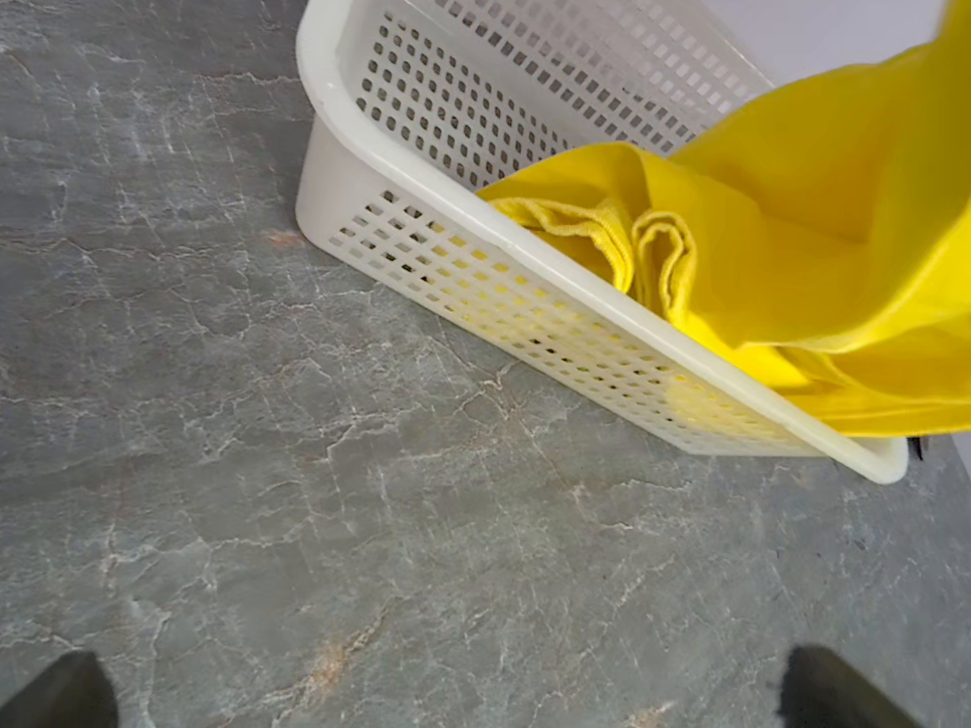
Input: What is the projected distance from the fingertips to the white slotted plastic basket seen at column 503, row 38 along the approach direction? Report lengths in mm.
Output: 406mm more.
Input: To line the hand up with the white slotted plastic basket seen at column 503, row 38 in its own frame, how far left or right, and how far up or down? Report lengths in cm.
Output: You'd move 5.1cm to the right and 3.6cm up.
